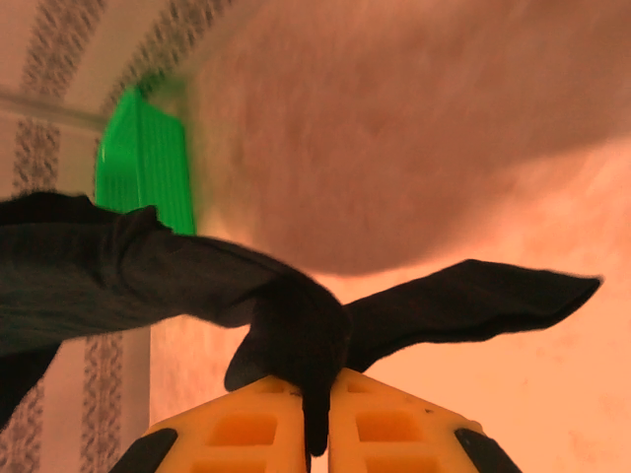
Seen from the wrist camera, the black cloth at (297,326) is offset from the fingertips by 0.5 centimeters left.
